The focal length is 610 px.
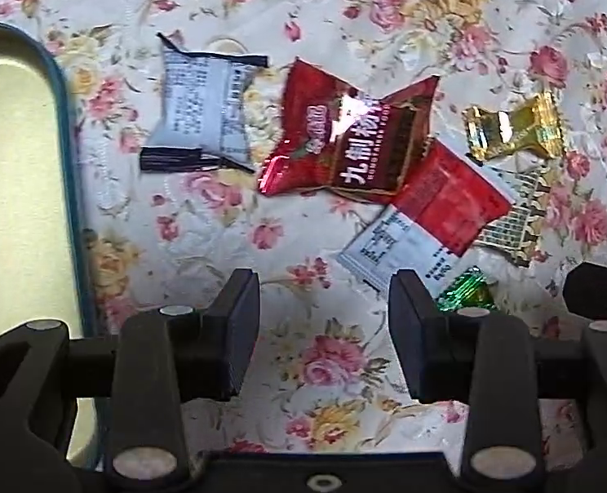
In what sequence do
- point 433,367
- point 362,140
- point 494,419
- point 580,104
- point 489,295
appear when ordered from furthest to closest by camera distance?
point 580,104 > point 489,295 > point 362,140 > point 433,367 > point 494,419

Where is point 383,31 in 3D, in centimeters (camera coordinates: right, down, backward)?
(4.1, -11.0, -29.6)

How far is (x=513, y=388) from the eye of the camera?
0.264 feet

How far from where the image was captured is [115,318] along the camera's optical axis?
0.273 meters

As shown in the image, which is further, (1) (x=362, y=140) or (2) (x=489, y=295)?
(2) (x=489, y=295)

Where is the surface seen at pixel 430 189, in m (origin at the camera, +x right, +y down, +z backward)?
(0.057, -0.025, -0.271)

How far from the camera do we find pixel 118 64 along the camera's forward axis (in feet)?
0.895

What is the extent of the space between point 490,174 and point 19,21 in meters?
0.242

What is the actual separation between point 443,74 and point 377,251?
10.1cm

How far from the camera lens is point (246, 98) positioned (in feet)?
0.934

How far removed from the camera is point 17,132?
0.262m

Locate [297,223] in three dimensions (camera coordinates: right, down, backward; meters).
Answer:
(-0.003, -0.011, -0.289)

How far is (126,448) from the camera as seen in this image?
2.70 inches

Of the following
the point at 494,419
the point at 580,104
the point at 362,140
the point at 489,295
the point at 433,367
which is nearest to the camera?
the point at 494,419

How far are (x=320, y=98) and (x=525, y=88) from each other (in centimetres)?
12.4

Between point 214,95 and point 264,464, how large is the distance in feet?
0.706

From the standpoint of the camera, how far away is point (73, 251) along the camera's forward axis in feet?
0.802

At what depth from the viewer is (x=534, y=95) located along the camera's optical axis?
12.20 inches

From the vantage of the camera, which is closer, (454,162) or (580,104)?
(454,162)

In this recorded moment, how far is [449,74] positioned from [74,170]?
0.194 m

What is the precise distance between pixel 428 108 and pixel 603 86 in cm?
13.1

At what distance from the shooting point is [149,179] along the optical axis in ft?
0.907
